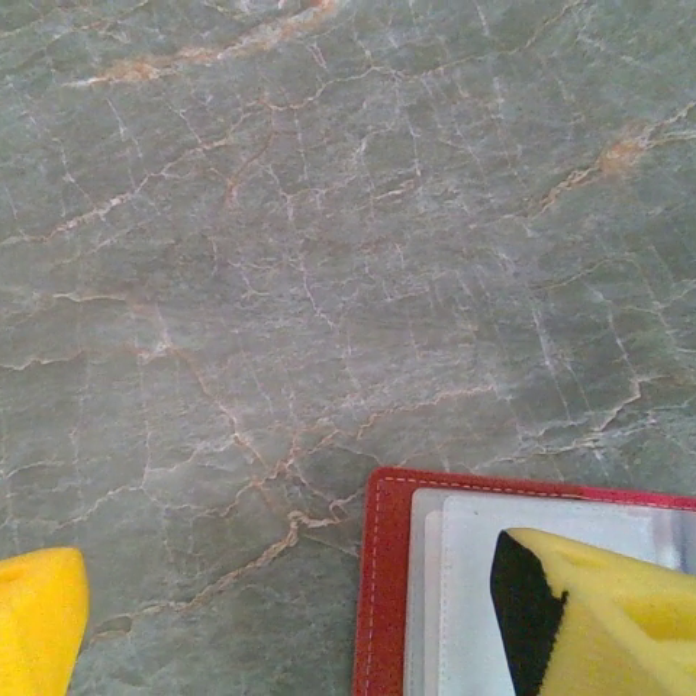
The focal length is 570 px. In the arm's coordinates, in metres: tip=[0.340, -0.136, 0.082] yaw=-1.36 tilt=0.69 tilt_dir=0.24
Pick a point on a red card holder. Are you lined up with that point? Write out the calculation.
Red card holder: at (392, 486)
Spot straight below the gripper: (297, 530)
Offset right in the picture ≈ 0.027 m
Offset up in the picture ≈ 0.012 m
Picture right, in the arm's axes = (cos(yaw), sin(yaw)) = (cos(-1.36), sin(-1.36)) = (0.209, -0.978)
Picture up, in the arm's axes = (-sin(yaw), cos(yaw)) = (0.978, 0.209)
Move = offset right * picture right + offset up * picture up = 0.027 * (0.209, -0.978) + 0.012 * (0.978, 0.209) = (0.017, -0.024) m
Goal = tip + move = (0.340, -0.136) + (0.017, -0.024) = (0.357, -0.160) m
Length of the move = sqrt(0.017^2 + (-0.024)^2) = 0.029 m
Lined up (within 0.02 m)? 0.029 >= 0.02, so no
